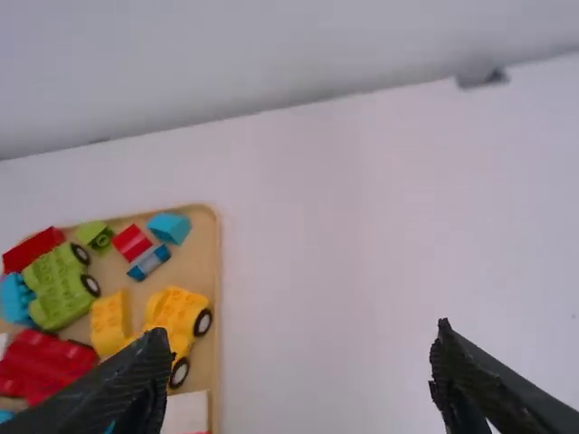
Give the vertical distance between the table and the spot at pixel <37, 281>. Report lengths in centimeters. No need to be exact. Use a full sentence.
Measured up from the table, the spot at pixel <37, 281> is at 3cm.

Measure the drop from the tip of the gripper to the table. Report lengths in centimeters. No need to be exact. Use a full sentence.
To bring its tips level with the table, the hand must descend 24cm.

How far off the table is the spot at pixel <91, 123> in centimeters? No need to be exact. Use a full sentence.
Relative to the table, the height of the spot at pixel <91, 123> is 2cm.

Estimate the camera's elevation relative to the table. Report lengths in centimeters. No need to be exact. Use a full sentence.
The lens's height over the table is 34cm.

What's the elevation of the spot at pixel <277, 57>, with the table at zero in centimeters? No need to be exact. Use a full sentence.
The spot at pixel <277, 57> is 6cm above the table.

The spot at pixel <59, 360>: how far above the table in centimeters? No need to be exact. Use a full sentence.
Measured up from the table, the spot at pixel <59, 360> is at 3cm.

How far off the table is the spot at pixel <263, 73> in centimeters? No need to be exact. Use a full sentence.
Relative to the table, the height of the spot at pixel <263, 73> is 5cm.

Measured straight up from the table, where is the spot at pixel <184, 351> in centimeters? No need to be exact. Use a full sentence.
Relative to the table, the height of the spot at pixel <184, 351> is 2cm.

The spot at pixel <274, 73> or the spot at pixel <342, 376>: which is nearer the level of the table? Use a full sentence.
The one that's lower is the spot at pixel <342, 376>.

